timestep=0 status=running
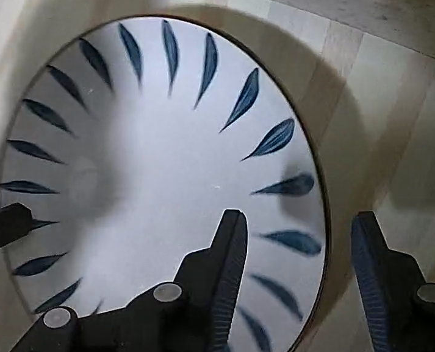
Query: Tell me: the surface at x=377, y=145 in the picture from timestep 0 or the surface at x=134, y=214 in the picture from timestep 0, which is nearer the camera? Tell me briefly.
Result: The surface at x=377, y=145 in the picture from timestep 0 is closer.
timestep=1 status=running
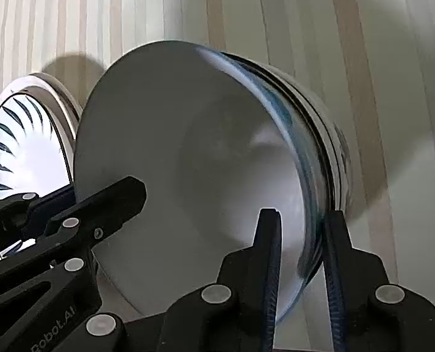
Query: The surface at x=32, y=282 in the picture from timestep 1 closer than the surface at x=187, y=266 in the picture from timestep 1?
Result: Yes
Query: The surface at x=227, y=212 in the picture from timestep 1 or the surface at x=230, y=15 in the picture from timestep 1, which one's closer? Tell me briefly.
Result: The surface at x=227, y=212 in the picture from timestep 1 is closest.
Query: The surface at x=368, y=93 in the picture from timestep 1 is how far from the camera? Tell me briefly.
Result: Roughly 180 mm from the viewpoint.
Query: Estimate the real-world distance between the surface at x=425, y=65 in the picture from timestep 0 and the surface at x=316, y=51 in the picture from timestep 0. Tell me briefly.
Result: About 49 mm, straight-line.
